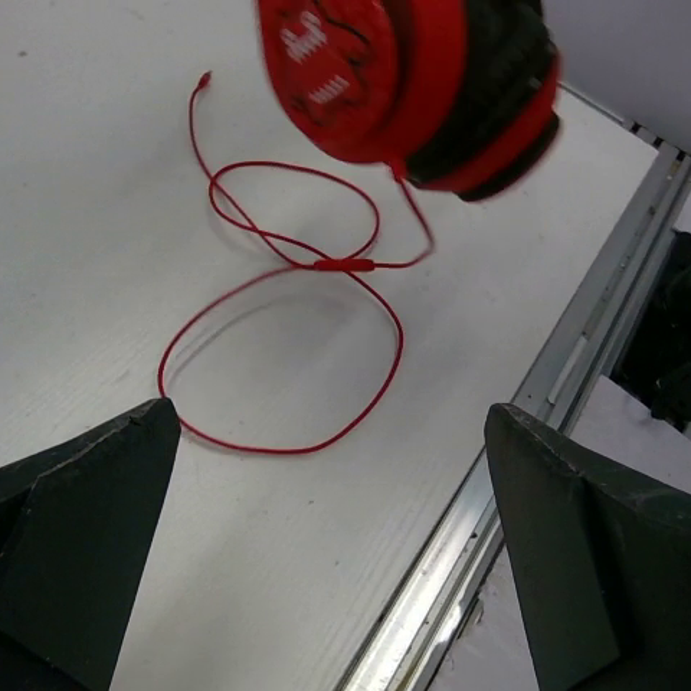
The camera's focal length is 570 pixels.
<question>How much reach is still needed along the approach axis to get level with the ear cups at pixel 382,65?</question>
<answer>0.118 m</answer>
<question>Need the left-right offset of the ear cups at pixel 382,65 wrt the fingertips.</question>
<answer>Right by 0.016 m</answer>
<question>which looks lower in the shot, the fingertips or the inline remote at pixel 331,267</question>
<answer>The fingertips</answer>
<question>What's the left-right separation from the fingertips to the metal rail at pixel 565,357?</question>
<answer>Right by 0.173 m</answer>
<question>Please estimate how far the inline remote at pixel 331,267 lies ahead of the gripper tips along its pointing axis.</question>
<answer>0.236 m</answer>
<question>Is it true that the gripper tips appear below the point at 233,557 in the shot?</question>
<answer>No</answer>
